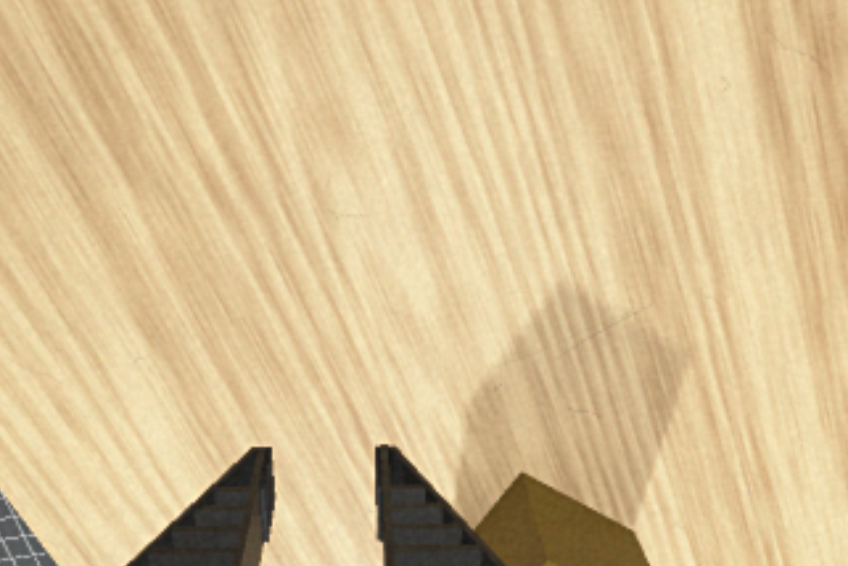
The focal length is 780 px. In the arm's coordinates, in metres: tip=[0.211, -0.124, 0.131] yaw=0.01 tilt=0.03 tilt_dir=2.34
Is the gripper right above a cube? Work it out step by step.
Cube: at (577, 562)
Where the gripper would land: (343, 309)
Error right in the picture: about 0.078 m
Error up in the picture: about -0.072 m
Picture right, in the arm's axes = (cos(yaw), sin(yaw)) = (cos(0.01), sin(0.01)) = (1.000, 0.010)
Picture up, in the arm's axes = (-sin(yaw), cos(yaw)) = (-0.010, 1.000)
Move = error right * picture right + error up * picture up = 0.078 * (1.000, 0.010) + (-0.072) * (-0.010, 1.000) = (0.079, -0.071) m
Target = tip + move = (0.211, -0.124) + (0.079, -0.071) = (0.290, -0.195) m
Distance to move = sqrt(0.079^2 + (-0.071)^2) = 0.106 m
Lined up (within 0.02 m)? 0.106 >= 0.02, so no
